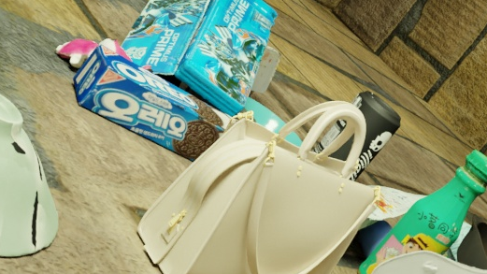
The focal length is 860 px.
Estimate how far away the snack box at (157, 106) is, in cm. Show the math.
Endpoints: (83, 62), (208, 147)
Real span: about 17.1 cm
Span in pixels = sqrt((208 - 83)^2 + (147 - 62)^2) = 151 px
Depth = focal length * real span / span in pixels = 860 * 17.1 / 151 = 97.4 cm
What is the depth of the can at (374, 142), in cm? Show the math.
Endpoints: (382, 99), (331, 157)
Real span: about 11.8 cm
Span in pixels = sqrt((382 - 331)^2 + (157 - 99)^2) = 77 px
Depth = focal length * real span / span in pixels = 860 * 11.8 / 77 = 131.8 cm
